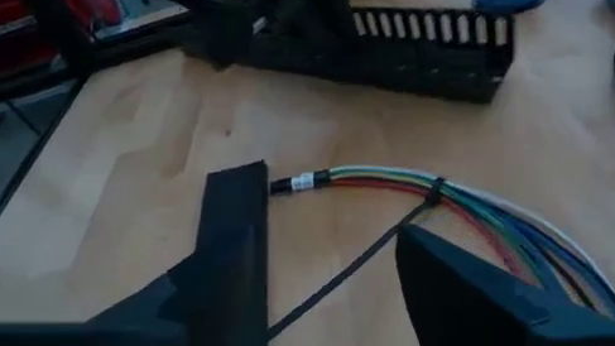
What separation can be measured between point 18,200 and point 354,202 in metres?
0.350

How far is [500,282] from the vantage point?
75mm

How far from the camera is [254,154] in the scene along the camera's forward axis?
13.94 inches

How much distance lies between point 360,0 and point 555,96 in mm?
290

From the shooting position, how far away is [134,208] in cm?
34.4

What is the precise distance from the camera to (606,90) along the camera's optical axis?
30.3 cm

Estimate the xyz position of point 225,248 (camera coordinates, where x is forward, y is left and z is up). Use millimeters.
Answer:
(86, 17, -16)

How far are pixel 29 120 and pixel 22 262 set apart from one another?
0.308 m

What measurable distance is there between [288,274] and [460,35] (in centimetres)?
24.2

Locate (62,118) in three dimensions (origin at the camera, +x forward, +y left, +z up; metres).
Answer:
(0.518, 0.322, 0.072)

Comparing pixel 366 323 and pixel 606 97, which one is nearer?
pixel 366 323

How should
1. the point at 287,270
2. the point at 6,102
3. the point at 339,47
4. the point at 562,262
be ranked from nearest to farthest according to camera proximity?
the point at 562,262 < the point at 287,270 < the point at 339,47 < the point at 6,102

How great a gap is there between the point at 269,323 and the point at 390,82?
22.5 centimetres

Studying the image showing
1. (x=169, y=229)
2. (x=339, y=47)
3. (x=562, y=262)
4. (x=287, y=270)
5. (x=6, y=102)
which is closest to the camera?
(x=562, y=262)

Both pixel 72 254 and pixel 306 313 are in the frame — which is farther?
pixel 72 254

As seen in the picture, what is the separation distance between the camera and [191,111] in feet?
1.433

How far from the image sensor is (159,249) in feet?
0.991

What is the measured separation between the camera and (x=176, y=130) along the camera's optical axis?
41.8 centimetres

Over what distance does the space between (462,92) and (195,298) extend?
308mm

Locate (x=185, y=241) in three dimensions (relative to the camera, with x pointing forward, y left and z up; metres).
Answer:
(0.302, 0.092, -0.051)

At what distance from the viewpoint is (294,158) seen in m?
0.338

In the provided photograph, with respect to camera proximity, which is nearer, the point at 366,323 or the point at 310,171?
the point at 366,323

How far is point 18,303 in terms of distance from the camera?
0.299 m
